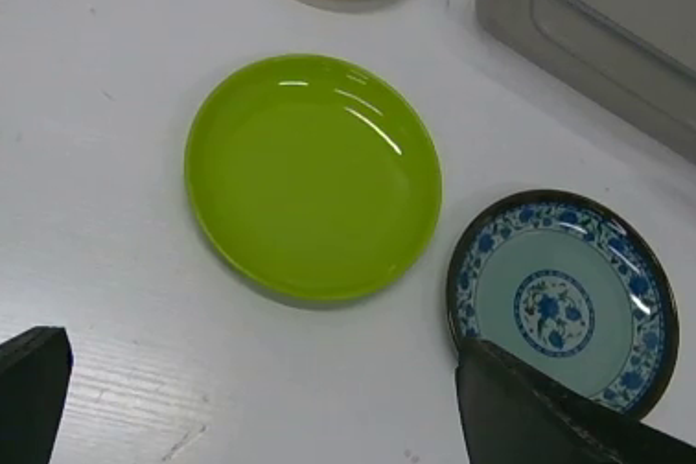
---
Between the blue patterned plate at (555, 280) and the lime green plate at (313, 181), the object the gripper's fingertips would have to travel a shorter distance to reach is the lime green plate.
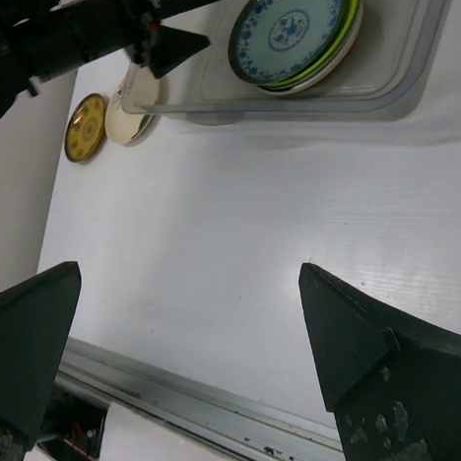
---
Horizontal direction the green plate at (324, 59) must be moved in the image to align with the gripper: left.
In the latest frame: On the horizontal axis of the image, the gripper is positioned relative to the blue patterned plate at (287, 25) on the left.
